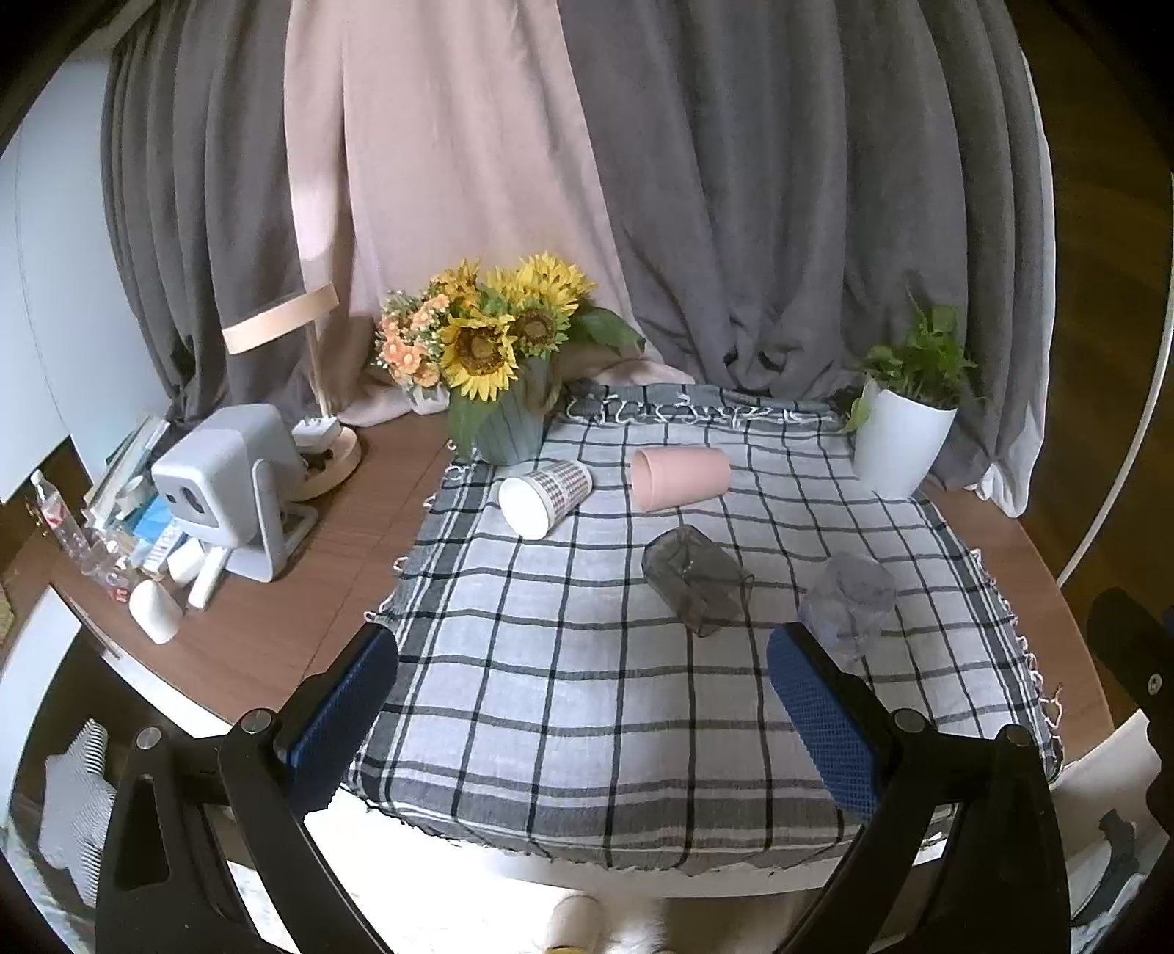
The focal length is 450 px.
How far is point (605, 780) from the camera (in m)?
0.294
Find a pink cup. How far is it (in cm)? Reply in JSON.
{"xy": [666, 475], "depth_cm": 49.4}
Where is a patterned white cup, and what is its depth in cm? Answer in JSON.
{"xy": [540, 498], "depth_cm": 47.1}
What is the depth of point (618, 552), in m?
0.486
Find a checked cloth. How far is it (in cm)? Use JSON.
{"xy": [552, 717], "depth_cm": 34.1}
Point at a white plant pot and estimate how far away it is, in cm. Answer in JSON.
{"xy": [902, 435], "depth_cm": 46.4}
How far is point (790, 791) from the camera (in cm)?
26.6
